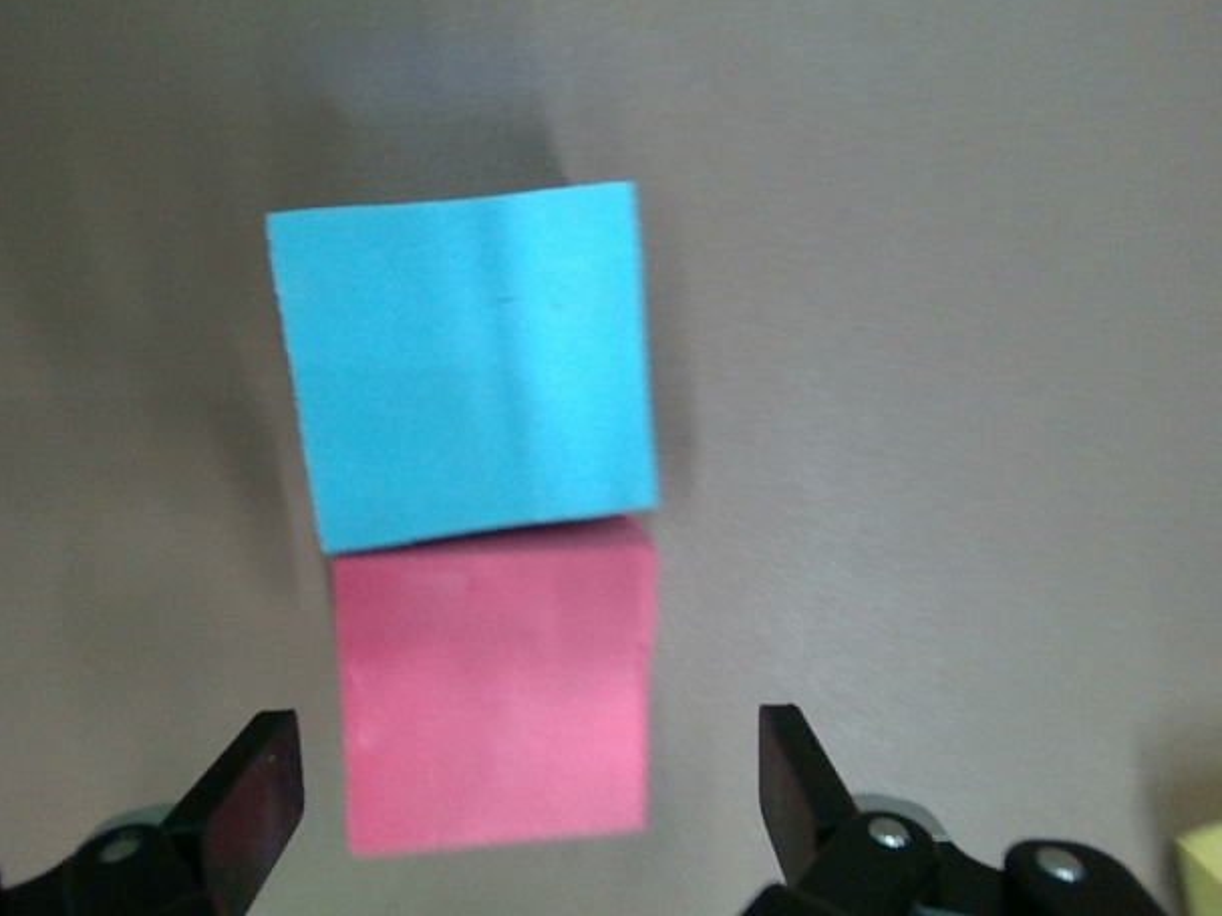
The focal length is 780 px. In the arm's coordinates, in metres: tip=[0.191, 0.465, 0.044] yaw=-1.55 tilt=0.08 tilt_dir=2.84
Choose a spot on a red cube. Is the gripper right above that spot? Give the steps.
Red cube: pixel (494, 697)
Going straight down, the gripper lands at: (531, 719)
Error right in the image ≈ -0.005 m
Error up in the image ≈ 0.013 m
Image right, in the arm's axes = (cos(yaw), sin(yaw)) = (cos(-1.55), sin(-1.55)) = (0.021, -1.000)
Image up, in the arm's axes = (-sin(yaw), cos(yaw)) = (1.000, 0.021)
Move = error right × image right + error up × image up = -0.005 × (0.021, -1.000) + 0.013 × (1.000, 0.021) = (0.013, 0.005) m
Target = tip + move = (0.191, 0.465) + (0.013, 0.005) = (0.204, 0.470) m
Length of the move = √(0.013² + 0.005²) = 0.014 m
Lined up (within 0.02 m)? 0.014 < 0.02, so yes
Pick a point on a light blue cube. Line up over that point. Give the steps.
Light blue cube: pixel (468, 363)
Going straight down, the gripper lands at: (531, 719)
Error right in the image ≈ -0.007 m
Error up in the image ≈ 0.076 m
Image right, in the arm's axes = (cos(yaw), sin(yaw)) = (cos(-1.55), sin(-1.55)) = (0.021, -1.000)
Image up, in the arm's axes = (-sin(yaw), cos(yaw)) = (1.000, 0.021)
Move = error right × image right + error up × image up = -0.007 × (0.021, -1.000) + 0.076 × (1.000, 0.021) = (0.076, 0.009) m
Target = tip + move = (0.191, 0.465) + (0.076, 0.009) = (0.267, 0.474) m
Length of the move = √(0.076² + 0.009²) = 0.077 m
Lined up already (within 0.02 m)? 0.077 ≥ 0.02, so no
